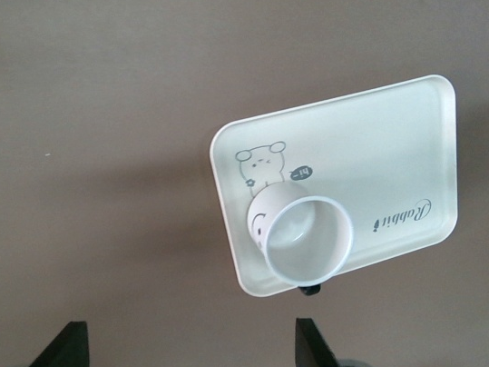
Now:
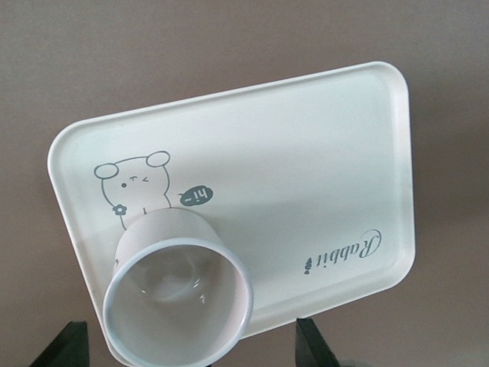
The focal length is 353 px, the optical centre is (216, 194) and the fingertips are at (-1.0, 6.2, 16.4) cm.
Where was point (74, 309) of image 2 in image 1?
[214, 253]
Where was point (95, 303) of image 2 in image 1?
[233, 248]
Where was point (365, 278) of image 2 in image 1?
[418, 236]
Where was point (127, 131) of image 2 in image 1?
[258, 128]
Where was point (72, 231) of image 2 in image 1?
[221, 197]
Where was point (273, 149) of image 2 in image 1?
[355, 140]
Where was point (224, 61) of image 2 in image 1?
[323, 78]
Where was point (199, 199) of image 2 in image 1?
[303, 175]
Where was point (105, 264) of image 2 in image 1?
[238, 221]
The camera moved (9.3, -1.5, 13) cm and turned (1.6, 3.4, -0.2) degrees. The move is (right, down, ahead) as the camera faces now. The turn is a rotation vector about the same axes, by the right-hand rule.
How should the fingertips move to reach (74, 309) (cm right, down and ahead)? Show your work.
Same point in image 1: (214, 253)
Lens distortion: small
With the camera's turn undone = (214, 253) rotated by (-1.6, -3.4, 0.2) degrees = (193, 263)
Shift in x = 193 - 74 = 119 px
Pixels from centre = 193 - 216 = -23 px
Depth = (focal length * move right - pixels from centre * move ahead) / shift = (353 * 9.3 - (-23) * 13) / 119 = (3282.9 - (-299)) / 119 = 3581.9 / 119 = 30.1 cm
Right of the camera = (x - centre x) * depth / focal length = (74 - 216) * 30.1 / 353 = -12.1 cm
Down from the camera = (y - centre y) * depth / focal length = (309 - 194) * 30.1 / 353 = 9.8 cm
Offset = (right, down, depth) - fingertips = (-12.1, 9.8, 30.1) - (-1.0, 6.2, 16.4) = (-11.1, 3.6, 13.7) cm
Between the fingers? no
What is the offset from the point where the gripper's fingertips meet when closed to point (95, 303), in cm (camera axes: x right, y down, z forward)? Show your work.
Same point in image 1: (233, 248)
Lens distortion: small
With the camera's turn undone = (233, 248) rotated by (-1.6, -3.4, 0.2) degrees = (212, 258)
Shift in x = 212 - 95 = 117 px
Pixels from centre = 212 - 216 = -4 px
Depth = (focal length * move right - pixels from centre * move ahead) / shift = (353 * 9.3 - (-4) * 13) / 117 = (3282.9 - (-52)) / 117 = 3334.9 / 117 = 28.5 cm
Right of the camera = (x - centre x) * depth / focal length = (95 - 216) * 28.5 / 353 = -9.8 cm
Down from the camera = (y - centre y) * depth / focal length = (303 - 194) * 28.5 / 353 = 8.8 cm
Offset = (right, down, depth) - fingertips = (-9.8, 8.8, 28.5) - (-1.0, 6.2, 16.4) = (-8.8, 2.6, 12.1) cm
Between the fingers? no
